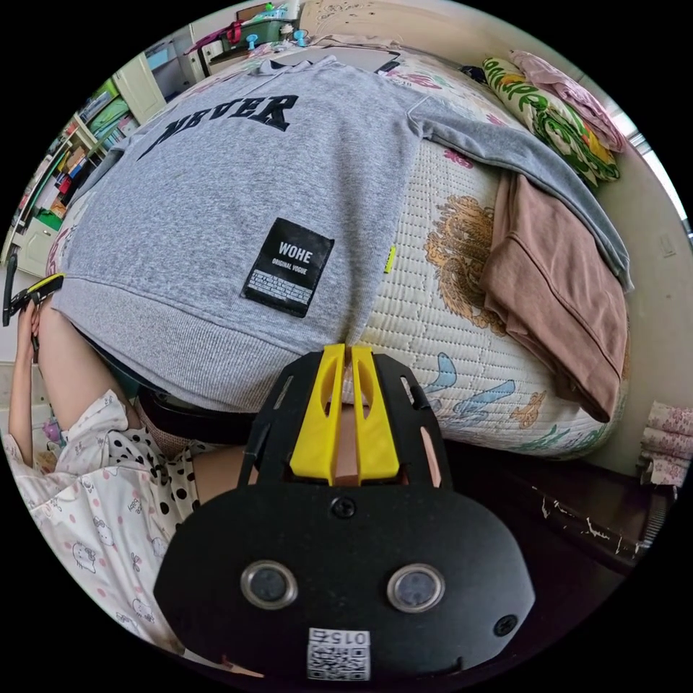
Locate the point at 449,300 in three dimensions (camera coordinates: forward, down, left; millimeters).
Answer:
(198, -59, -115)

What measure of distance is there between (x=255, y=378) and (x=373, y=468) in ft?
0.446

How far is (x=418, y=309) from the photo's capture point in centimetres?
19.5

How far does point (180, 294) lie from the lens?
0.155 m

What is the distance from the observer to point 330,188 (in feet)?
0.603

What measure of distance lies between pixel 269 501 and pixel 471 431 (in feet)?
0.995

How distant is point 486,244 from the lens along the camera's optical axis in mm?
206

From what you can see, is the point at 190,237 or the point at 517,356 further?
the point at 517,356

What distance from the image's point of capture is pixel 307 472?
60 millimetres

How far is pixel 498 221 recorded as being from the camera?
0.197 metres

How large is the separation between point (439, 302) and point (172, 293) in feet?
0.894

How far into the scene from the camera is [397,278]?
0.194 metres

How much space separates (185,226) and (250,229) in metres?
0.088

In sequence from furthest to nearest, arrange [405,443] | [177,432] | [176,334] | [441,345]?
[177,432] → [441,345] → [176,334] → [405,443]

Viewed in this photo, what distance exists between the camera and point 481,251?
205mm

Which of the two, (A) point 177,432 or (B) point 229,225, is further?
(A) point 177,432

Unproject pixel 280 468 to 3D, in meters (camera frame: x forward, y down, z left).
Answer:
(0.060, 0.037, 0.021)

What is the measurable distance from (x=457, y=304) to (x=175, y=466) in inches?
19.30

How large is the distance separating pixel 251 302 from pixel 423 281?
17.0cm

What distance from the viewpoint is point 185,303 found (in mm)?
155

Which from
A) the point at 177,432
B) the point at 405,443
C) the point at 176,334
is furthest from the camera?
the point at 177,432

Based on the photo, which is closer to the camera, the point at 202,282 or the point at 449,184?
the point at 202,282

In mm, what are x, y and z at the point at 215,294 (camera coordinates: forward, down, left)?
(161, -55, 116)
